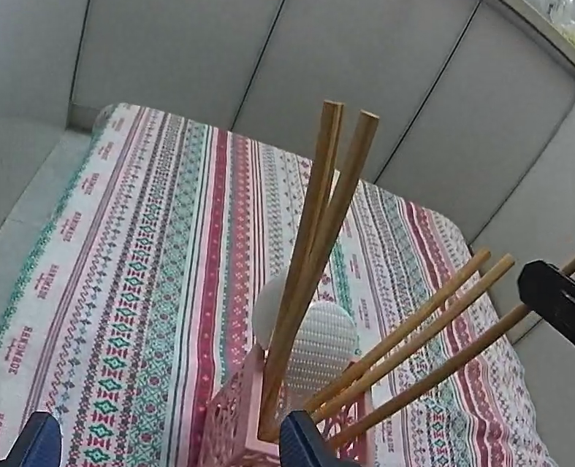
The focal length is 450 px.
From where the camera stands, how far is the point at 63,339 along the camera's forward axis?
28.8 cm

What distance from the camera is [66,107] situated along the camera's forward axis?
3.178 ft

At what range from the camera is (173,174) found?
50.6 centimetres

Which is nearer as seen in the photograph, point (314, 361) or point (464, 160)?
point (314, 361)

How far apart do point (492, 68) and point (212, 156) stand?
828mm

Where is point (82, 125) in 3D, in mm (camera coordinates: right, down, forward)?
(-501, -290, 1033)

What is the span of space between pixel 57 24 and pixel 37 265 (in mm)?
605

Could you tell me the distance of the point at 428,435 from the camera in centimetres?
38.9

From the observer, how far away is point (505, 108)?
107.0 cm

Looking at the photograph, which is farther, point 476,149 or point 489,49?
point 476,149

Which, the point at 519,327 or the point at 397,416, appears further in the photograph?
the point at 519,327

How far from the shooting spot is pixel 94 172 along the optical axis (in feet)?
1.471

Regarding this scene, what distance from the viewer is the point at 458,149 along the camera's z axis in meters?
1.150

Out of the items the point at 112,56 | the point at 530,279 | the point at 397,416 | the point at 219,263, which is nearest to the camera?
the point at 530,279

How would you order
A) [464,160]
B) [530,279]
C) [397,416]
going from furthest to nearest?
[464,160] > [397,416] > [530,279]

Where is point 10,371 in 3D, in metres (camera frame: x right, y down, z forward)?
(-0.184, 0.090, 0.249)

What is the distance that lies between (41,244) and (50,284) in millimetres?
52

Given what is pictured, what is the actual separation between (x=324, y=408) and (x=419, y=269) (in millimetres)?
387

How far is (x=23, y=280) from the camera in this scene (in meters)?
0.314

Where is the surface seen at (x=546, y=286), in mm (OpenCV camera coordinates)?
(104, 15, 156)

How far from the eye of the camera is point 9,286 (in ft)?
2.140

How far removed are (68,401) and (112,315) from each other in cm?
8.8

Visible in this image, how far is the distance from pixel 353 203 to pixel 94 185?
363 millimetres
